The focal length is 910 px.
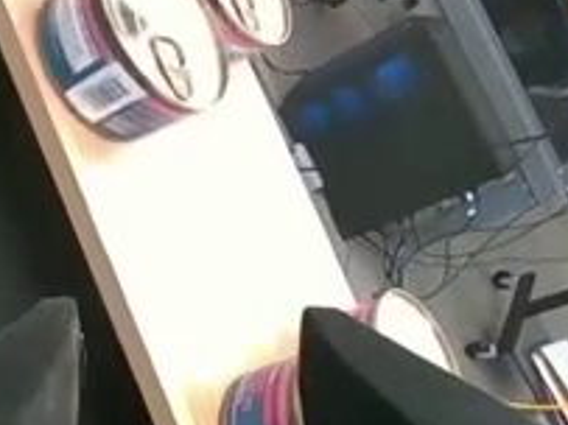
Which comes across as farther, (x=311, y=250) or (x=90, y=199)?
(x=311, y=250)

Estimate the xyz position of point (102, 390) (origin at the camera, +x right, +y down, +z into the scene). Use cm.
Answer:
(-8.1, 7.9, 39.7)

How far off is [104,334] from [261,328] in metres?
0.078

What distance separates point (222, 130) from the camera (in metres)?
0.488

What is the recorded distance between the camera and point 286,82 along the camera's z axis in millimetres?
2727

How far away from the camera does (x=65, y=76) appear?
14.87 inches

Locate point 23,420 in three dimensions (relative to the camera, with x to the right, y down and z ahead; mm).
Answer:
(-21, 17, 70)

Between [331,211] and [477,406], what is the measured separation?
257.2 cm

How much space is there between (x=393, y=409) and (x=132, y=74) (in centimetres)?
30.7

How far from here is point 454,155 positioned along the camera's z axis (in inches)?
97.86

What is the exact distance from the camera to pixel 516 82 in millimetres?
2594

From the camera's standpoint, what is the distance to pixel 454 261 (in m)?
3.232

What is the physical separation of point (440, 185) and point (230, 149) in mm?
2073

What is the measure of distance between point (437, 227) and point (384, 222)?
21.6 cm

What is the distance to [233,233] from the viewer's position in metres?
0.456

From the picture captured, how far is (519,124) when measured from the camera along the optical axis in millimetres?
2522

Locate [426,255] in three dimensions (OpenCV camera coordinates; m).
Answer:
(0.437, 0.135, 3.034)

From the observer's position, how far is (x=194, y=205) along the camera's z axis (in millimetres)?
438
